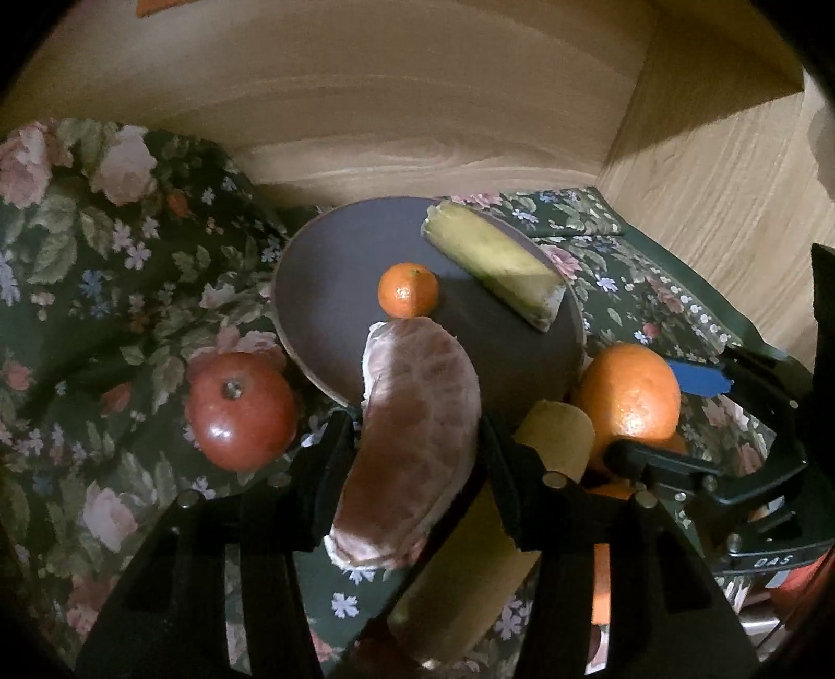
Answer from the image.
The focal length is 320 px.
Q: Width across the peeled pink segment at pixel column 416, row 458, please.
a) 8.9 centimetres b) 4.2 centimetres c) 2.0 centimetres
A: b
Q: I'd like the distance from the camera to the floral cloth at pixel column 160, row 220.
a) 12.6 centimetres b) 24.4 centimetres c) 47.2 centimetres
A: a
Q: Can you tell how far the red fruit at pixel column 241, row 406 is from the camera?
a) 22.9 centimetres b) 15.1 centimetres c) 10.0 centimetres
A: c
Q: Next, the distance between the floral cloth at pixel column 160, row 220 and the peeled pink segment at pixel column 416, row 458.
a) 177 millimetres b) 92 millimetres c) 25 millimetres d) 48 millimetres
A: a
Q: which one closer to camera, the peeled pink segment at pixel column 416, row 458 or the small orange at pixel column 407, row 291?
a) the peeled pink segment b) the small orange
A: a
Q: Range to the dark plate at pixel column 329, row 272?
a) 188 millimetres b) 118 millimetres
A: a
